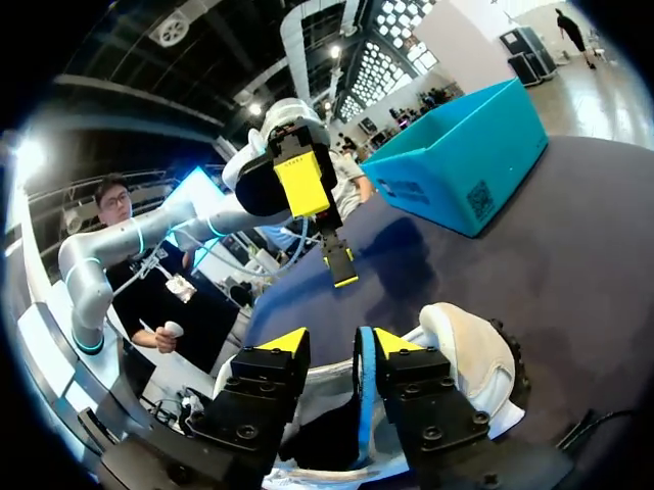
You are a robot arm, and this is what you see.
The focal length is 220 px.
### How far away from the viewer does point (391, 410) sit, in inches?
Estimated at 2.4 in.

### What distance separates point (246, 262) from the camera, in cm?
I'd estimate 458.5 cm.

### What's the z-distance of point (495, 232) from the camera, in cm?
The camera is 23.8 cm from point (495, 232).

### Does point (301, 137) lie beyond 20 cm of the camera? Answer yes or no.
No.

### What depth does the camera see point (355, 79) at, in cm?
It's about 621.1 cm away.

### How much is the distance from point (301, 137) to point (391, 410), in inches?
That's roughly 7.2 in.

